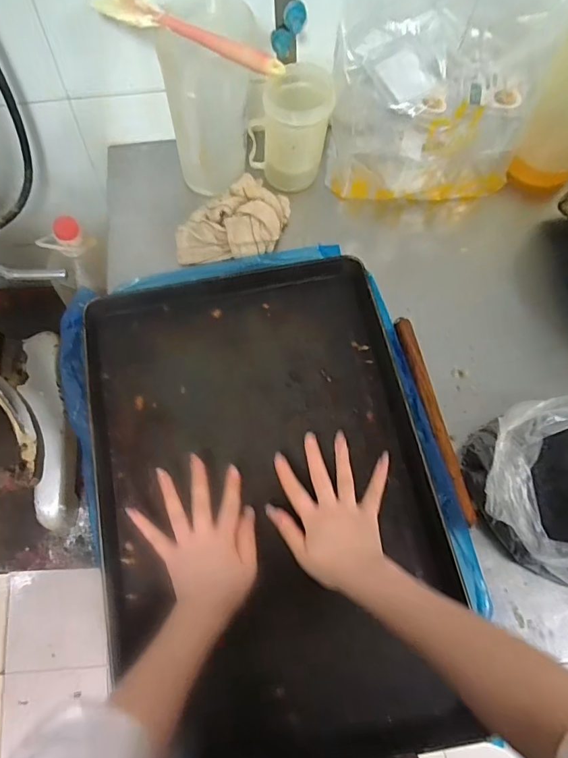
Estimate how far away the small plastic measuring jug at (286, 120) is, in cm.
67.3
